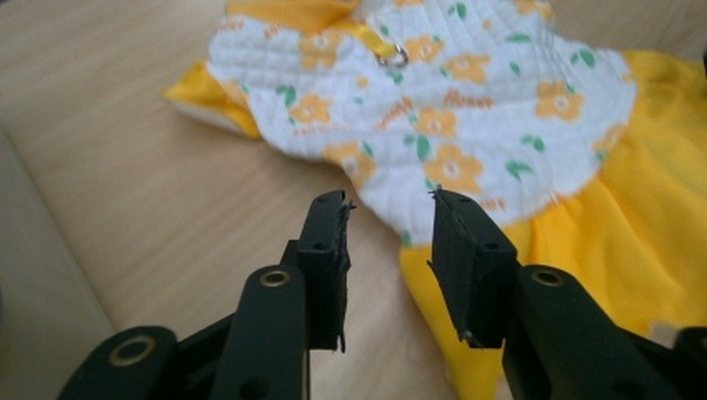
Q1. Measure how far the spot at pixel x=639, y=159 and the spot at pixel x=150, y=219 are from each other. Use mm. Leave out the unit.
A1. 260

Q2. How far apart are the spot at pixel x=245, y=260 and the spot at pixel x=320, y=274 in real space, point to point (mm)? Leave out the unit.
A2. 122

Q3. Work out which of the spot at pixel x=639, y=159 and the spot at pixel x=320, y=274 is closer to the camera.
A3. spot at pixel x=320, y=274

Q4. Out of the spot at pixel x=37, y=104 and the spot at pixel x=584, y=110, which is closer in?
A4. spot at pixel x=584, y=110

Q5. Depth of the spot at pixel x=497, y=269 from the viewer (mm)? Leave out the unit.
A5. 74

